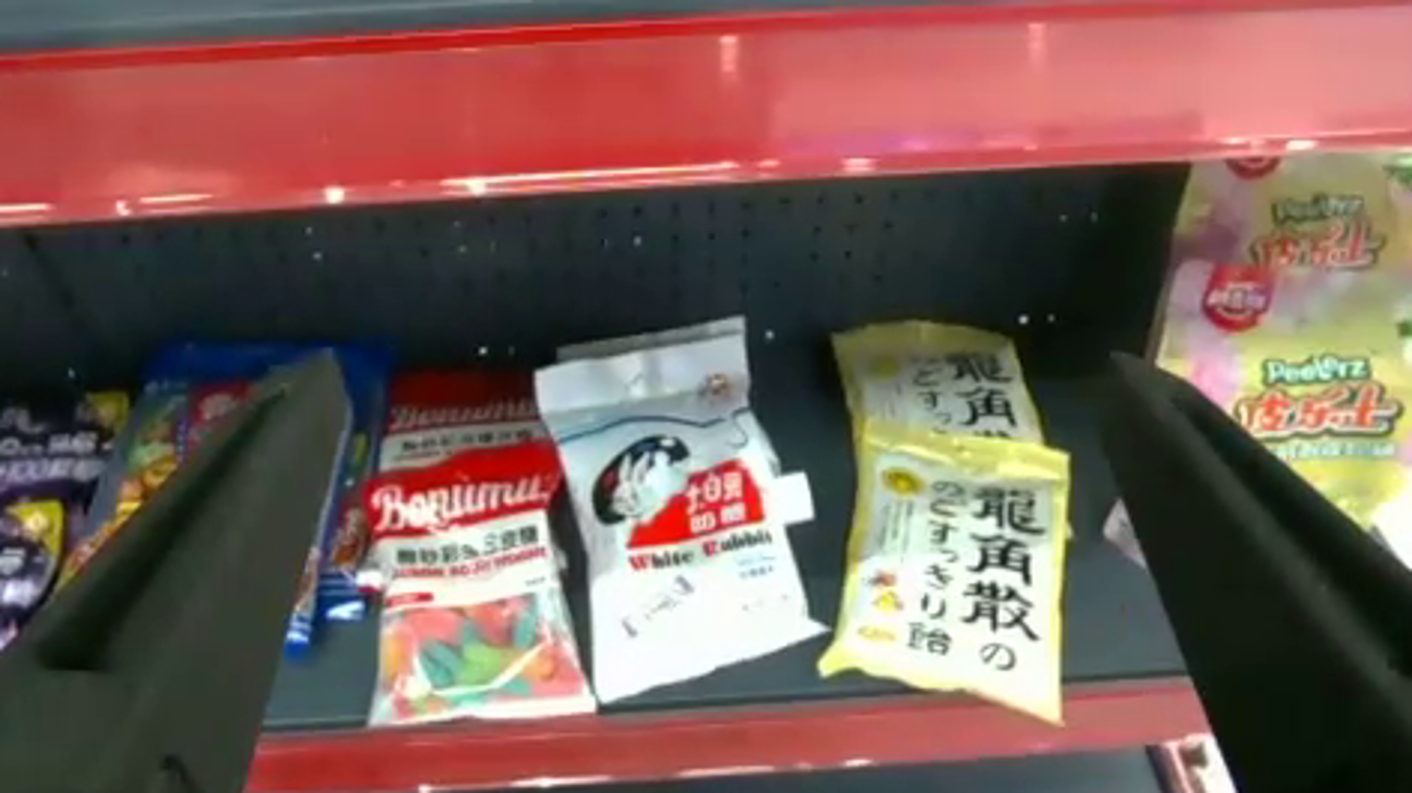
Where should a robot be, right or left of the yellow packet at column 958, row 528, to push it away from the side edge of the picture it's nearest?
Right
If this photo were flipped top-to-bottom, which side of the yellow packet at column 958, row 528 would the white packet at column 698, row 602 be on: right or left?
Left
